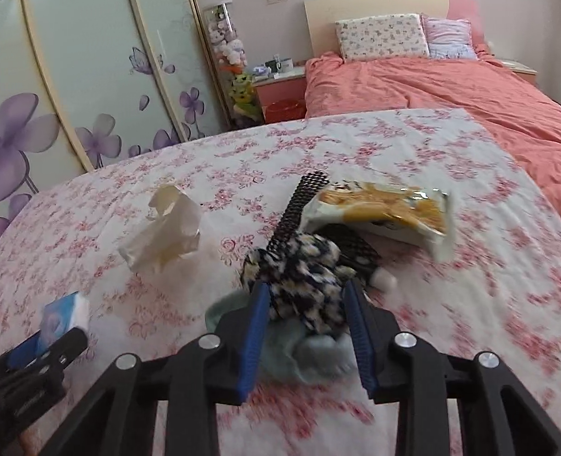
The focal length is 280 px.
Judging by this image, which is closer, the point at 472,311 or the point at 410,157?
the point at 472,311

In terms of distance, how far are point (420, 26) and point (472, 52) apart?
0.461 meters

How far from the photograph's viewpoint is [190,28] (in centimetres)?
177.9

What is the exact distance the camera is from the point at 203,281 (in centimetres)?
24.0

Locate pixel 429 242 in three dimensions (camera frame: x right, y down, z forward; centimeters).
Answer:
(9.5, 1.0, 16.4)

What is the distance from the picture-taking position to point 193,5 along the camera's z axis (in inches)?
68.75

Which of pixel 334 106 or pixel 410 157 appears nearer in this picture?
pixel 410 157

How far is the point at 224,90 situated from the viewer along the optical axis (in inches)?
90.34

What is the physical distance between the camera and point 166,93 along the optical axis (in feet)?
5.120

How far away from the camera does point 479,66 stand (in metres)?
1.357

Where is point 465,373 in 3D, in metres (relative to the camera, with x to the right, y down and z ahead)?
(0.053, 0.044, 0.062)

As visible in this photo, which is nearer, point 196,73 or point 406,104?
point 406,104

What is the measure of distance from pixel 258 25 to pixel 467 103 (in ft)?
5.832

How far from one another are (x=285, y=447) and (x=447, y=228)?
18.2cm

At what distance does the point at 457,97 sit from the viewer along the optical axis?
1.048 metres

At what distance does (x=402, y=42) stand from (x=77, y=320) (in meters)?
2.260

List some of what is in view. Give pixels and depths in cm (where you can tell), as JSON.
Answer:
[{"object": "crumpled white tissue", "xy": [167, 233], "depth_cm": 18.8}, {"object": "yellow snack wrapper", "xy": [383, 210], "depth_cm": 18.4}, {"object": "pack", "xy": [64, 316]}, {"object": "pink bed", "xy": [508, 112], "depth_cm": 85.3}, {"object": "black floral cloth", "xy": [305, 275], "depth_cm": 14.6}, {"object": "black mesh strip", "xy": [300, 205]}]

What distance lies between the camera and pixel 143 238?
0.215 meters
